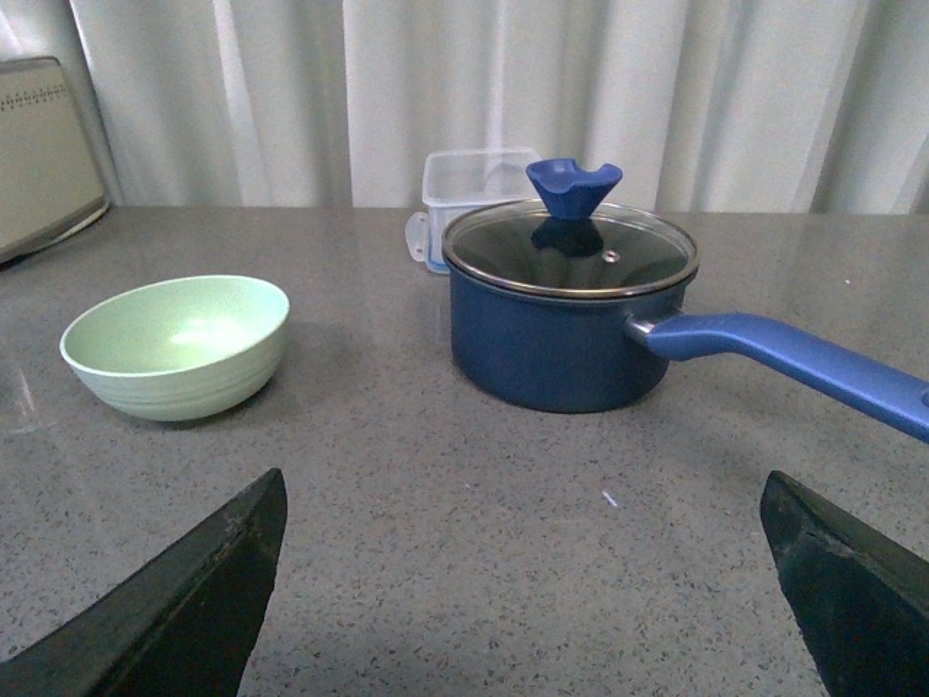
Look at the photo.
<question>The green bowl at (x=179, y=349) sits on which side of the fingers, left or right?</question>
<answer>left</answer>
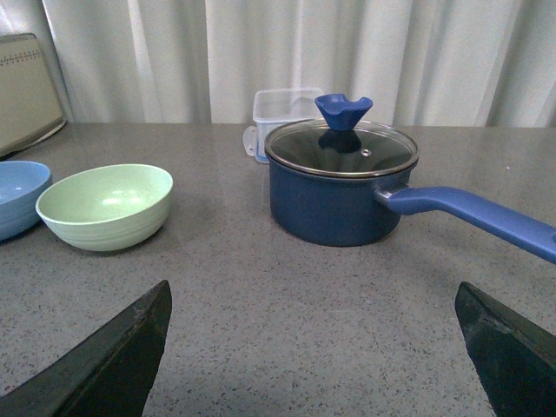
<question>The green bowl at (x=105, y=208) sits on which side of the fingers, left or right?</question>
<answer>left</answer>
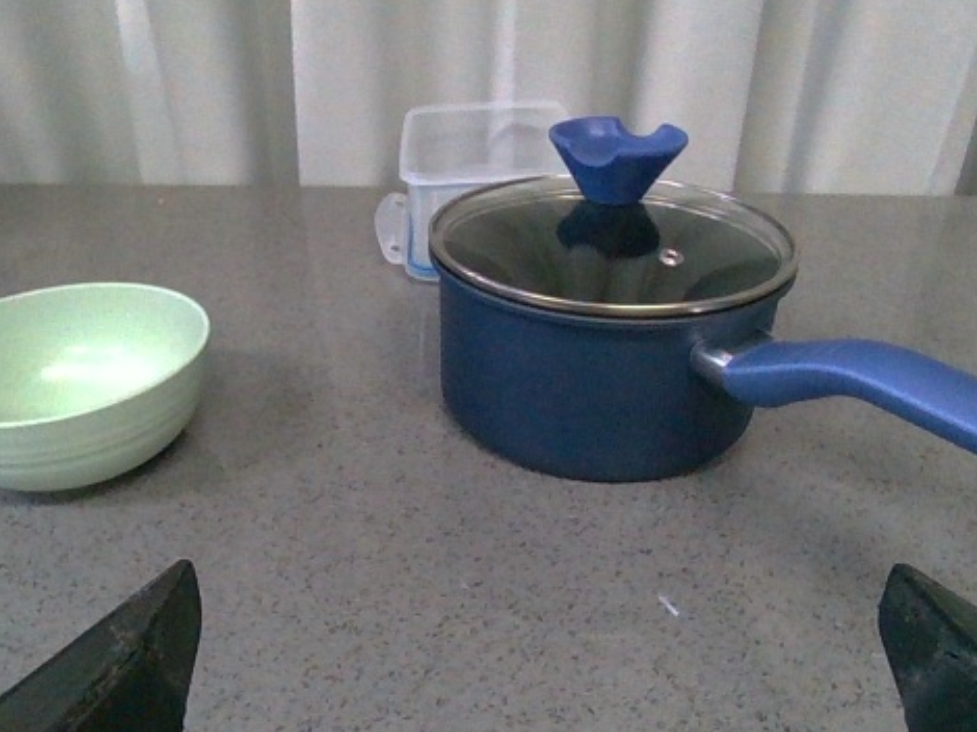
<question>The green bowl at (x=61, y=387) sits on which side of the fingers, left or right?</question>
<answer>left</answer>
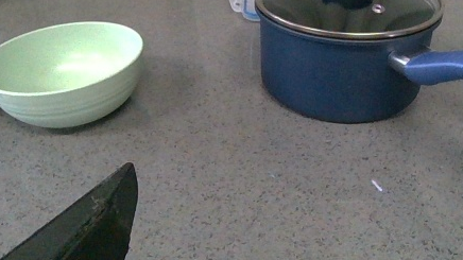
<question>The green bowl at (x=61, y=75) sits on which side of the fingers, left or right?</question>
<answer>left</answer>
